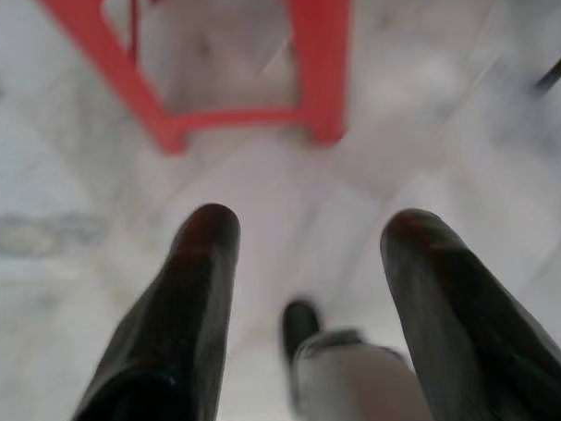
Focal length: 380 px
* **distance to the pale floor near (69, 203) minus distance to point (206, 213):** 54.5 cm
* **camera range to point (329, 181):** 64.5 cm
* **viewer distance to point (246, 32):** 75.0 cm
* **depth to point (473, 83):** 67.9 cm
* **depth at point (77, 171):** 65.2 cm
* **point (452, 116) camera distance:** 66.6 cm
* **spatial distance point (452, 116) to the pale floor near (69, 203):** 68.7 cm
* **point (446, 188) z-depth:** 64.5 cm
